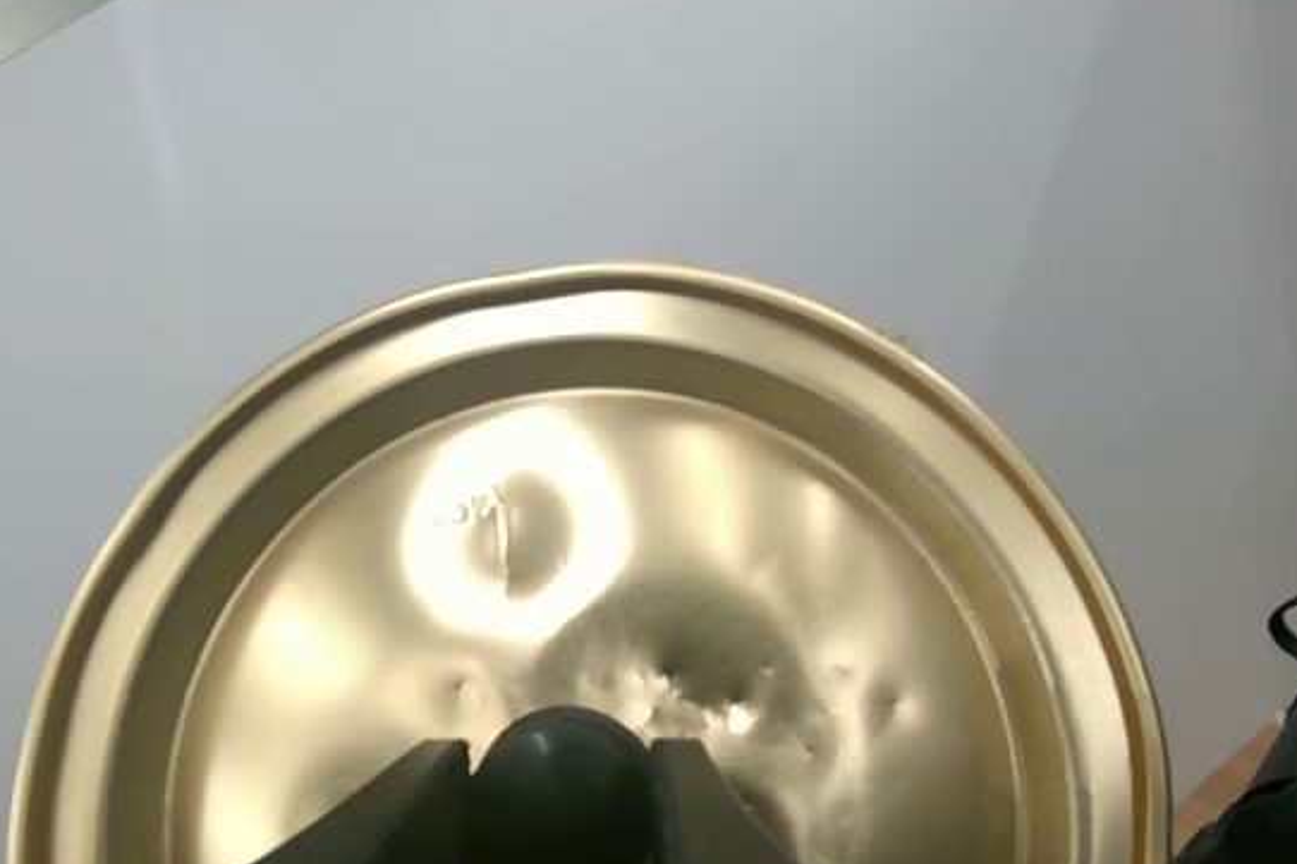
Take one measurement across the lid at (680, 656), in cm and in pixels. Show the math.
Actual span ≈ 16.0 cm
Edge pixels: (85, 582), (1154, 715)
Apparent span = √((1154 − 85)² + (715 − 582)²) = 1077 px
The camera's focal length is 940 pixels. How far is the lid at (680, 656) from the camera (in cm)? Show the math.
Distance from the camera = focal length × actual span ÷ apparent span = 940 × 16.0 ÷ 1077 = 14.0 cm
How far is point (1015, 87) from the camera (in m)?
0.566
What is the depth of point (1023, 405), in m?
0.604
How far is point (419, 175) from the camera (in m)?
0.473
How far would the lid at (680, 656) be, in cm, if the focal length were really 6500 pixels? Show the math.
Distance from the camera = focal length × actual span ÷ apparent span = 6500 × 16.0 ÷ 1077 = 96.6 cm
